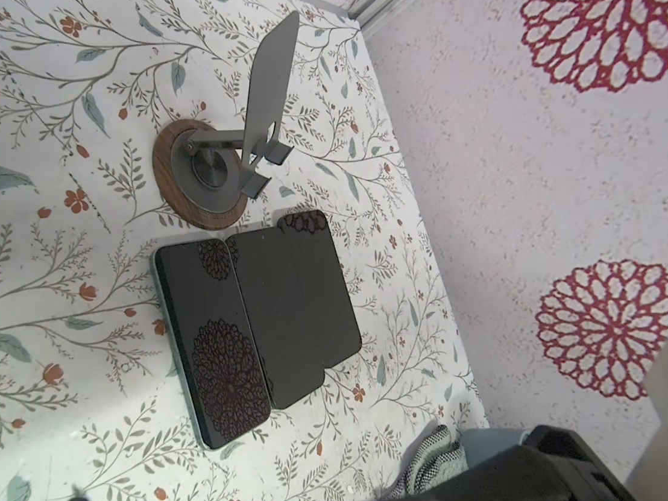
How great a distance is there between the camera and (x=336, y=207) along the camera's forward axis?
48.4 centimetres

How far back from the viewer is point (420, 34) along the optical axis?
26.65 inches

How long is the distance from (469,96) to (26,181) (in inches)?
23.19

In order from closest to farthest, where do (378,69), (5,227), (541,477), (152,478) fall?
(541,477) → (5,227) → (152,478) → (378,69)

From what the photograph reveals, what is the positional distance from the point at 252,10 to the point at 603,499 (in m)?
0.493

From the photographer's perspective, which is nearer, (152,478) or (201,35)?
(152,478)

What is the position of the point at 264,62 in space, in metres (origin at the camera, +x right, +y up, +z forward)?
(-0.042, 0.102, 0.243)

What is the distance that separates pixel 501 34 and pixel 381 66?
0.172 m

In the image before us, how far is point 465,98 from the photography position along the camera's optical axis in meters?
0.656

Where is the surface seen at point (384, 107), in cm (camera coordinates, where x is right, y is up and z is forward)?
(6.7, 19.7, 65.2)

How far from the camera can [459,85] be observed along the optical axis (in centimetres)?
65.7

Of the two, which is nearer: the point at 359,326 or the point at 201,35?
the point at 201,35

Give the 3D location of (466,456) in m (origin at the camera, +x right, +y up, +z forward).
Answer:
(0.157, -0.237, 0.517)

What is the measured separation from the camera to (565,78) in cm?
59.0

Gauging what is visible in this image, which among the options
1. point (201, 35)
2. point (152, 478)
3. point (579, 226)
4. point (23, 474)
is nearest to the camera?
point (23, 474)

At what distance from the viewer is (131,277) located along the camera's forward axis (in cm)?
26.7

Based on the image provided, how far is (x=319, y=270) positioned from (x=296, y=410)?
0.131m

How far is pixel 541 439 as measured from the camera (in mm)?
171

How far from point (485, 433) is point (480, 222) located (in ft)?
0.937

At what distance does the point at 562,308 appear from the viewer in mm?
623

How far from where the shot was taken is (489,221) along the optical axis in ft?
2.162

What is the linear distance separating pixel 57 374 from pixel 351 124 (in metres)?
0.456

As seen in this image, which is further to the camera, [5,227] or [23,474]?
[5,227]
